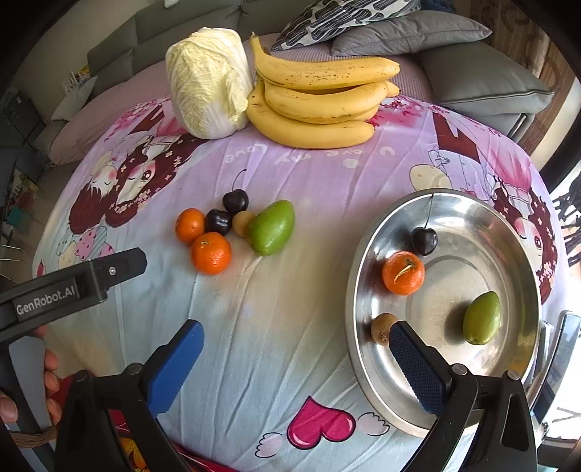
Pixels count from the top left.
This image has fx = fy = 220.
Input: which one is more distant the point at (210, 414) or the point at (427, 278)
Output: the point at (427, 278)
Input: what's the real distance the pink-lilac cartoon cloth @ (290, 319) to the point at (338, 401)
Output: 84 millimetres
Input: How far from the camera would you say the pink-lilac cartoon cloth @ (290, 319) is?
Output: 186 millimetres
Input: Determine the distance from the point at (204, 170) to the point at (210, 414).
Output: 282 millimetres
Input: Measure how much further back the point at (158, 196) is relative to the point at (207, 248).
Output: 69 millimetres
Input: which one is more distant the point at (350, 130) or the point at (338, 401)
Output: the point at (350, 130)
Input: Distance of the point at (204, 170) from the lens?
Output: 261 millimetres
